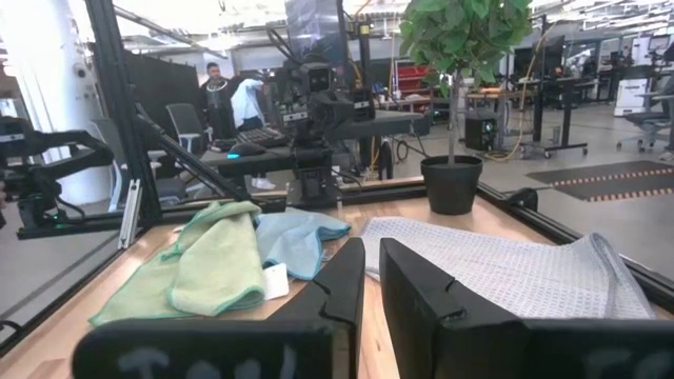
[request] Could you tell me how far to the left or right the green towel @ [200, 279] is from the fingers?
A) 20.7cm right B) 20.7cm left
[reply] B
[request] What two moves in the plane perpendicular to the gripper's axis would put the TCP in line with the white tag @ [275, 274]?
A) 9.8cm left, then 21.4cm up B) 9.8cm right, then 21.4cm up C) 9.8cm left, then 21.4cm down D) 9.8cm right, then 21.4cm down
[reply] C
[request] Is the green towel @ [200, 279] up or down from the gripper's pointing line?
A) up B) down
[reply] B
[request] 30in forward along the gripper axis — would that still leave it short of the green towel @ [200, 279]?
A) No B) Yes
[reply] A
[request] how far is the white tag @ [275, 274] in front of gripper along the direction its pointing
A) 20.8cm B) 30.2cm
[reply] B
